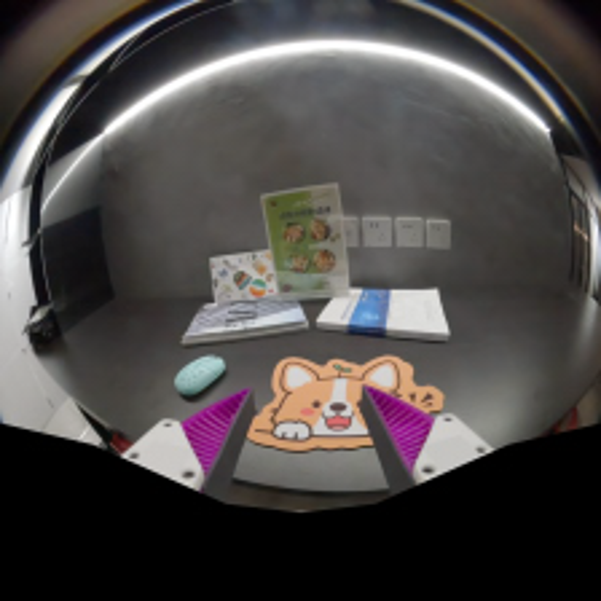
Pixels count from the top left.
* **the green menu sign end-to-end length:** 0.307 m
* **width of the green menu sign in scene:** 0.192 m
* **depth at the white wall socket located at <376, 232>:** 0.651 m
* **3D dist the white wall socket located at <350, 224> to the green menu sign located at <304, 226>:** 0.147 m
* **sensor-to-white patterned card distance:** 0.722 m
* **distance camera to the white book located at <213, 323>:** 0.573 m
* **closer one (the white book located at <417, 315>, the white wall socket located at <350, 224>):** the white book
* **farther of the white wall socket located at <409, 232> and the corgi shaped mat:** the white wall socket
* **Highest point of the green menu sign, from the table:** 0.307 m
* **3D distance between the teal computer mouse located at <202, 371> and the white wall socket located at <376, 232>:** 0.585 m
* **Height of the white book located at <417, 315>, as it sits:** 0.030 m
